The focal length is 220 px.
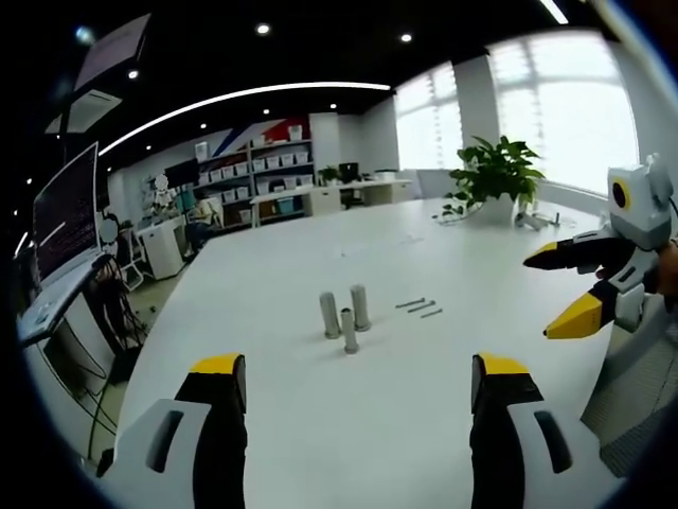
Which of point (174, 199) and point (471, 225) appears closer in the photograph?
point (471, 225)

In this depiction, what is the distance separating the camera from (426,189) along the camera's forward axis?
139.9 cm

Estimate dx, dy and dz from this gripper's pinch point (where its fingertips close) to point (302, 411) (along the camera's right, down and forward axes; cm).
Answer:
(-5.6, 9.8, 7.4)

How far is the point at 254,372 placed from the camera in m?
0.24

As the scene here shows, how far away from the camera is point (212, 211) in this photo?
357.1cm

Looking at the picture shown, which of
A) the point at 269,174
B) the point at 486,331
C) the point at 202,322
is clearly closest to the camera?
the point at 486,331

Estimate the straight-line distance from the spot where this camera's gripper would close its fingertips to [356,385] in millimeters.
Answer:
132

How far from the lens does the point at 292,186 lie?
15.898 ft

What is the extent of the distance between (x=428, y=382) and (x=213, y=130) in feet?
19.71

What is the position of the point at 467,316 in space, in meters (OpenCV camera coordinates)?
(0.174, 0.086, 0.304)

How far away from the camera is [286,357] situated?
26.6cm

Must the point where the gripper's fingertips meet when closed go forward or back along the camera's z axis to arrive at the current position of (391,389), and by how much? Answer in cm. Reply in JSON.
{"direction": "forward", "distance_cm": 9.5}

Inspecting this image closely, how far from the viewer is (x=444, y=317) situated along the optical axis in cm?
31.1

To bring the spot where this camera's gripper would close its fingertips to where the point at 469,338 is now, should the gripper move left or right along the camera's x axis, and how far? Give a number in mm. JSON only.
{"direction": "right", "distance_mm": 153}

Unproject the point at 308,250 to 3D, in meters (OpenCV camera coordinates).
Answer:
(-0.128, -0.027, 0.639)

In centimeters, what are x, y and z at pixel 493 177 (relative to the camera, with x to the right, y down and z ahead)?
(53.0, -31.3, 69.2)

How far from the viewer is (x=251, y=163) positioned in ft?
14.29

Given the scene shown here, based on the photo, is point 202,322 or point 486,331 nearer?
point 486,331

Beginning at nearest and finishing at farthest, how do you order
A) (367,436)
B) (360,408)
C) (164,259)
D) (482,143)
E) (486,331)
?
(367,436) → (360,408) → (486,331) → (482,143) → (164,259)

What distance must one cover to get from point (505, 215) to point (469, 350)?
0.74 metres

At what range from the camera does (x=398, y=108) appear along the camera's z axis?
12.120ft

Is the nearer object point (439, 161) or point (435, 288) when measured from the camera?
point (435, 288)

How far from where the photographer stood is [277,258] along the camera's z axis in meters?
0.61

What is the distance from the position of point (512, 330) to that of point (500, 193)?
63.2cm

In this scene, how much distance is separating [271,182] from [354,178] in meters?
2.15

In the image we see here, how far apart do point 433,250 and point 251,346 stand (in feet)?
1.55

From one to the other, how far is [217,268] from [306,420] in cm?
54.8
